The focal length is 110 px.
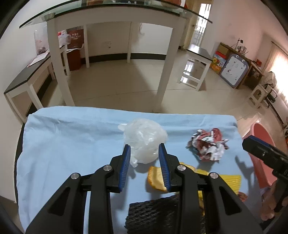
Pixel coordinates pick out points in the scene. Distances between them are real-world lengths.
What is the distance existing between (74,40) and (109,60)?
64.1 cm

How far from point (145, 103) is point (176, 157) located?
2.887 ft

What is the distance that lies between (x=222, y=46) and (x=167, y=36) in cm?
137.4

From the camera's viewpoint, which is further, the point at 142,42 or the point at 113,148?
the point at 142,42

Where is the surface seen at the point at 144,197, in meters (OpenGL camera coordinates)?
(0.000, -0.108, -0.122)

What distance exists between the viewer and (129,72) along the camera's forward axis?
1.271 meters

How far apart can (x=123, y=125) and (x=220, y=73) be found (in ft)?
8.486

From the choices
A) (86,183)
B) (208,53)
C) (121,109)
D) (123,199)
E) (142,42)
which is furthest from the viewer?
(142,42)

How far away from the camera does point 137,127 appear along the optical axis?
0.136 meters

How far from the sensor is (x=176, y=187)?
61 millimetres

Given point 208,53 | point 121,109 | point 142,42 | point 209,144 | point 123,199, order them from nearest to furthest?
point 123,199 < point 209,144 < point 121,109 < point 208,53 < point 142,42

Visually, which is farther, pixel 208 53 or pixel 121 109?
pixel 208 53

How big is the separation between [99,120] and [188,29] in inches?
135.50

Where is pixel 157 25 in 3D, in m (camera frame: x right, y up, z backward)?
(0.194, 1.407, -1.228)

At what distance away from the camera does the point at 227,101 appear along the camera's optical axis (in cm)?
125.0

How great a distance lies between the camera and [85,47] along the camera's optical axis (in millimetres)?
1067

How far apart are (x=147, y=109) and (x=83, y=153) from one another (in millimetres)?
793

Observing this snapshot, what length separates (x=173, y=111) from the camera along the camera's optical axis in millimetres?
939

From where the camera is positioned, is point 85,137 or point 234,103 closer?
point 85,137

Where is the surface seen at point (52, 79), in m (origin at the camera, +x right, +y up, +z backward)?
(-1.246, 0.525, -1.047)

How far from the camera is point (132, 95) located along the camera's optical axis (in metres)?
1.010

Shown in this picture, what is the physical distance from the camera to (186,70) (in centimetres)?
156.9

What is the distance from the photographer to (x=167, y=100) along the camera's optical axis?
1.017 meters
